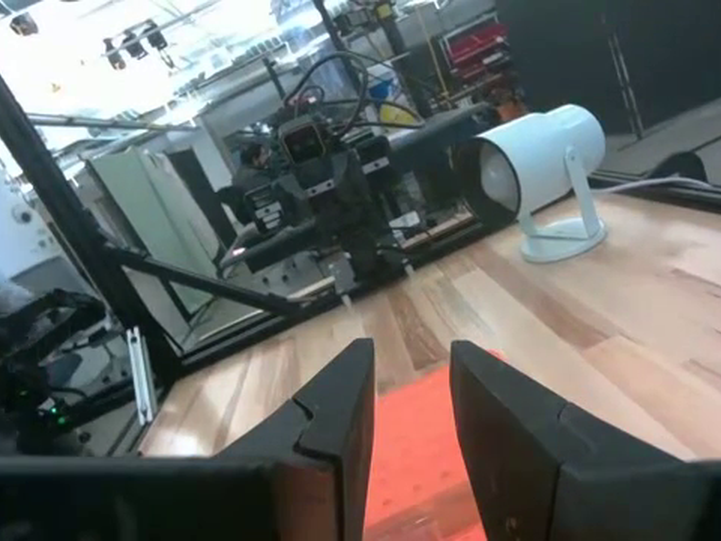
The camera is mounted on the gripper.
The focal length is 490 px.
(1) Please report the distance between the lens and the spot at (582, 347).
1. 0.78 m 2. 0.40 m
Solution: 2
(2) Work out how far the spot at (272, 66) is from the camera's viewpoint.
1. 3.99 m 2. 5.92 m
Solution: 1
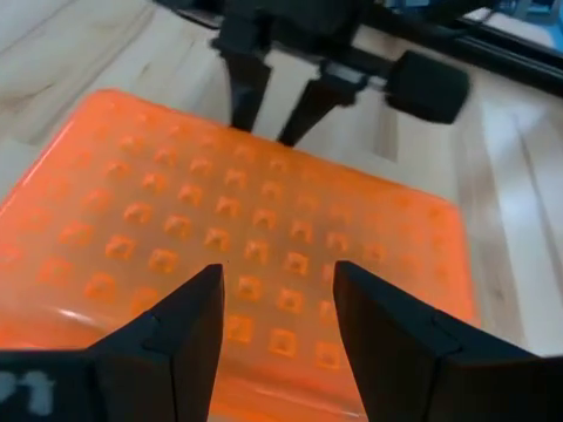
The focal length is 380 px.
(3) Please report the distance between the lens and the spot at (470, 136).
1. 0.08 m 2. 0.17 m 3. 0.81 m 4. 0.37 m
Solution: 4
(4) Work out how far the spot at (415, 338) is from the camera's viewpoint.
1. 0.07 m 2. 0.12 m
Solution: 1
